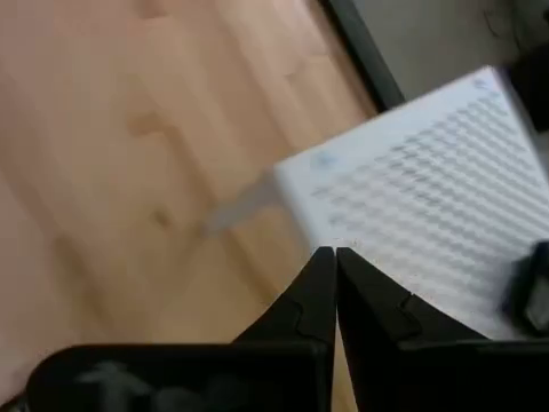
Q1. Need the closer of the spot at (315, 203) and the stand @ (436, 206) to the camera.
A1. The spot at (315, 203)

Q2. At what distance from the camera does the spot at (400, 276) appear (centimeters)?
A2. 19.7 centimetres

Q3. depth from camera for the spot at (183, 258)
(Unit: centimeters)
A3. 30.4 centimetres

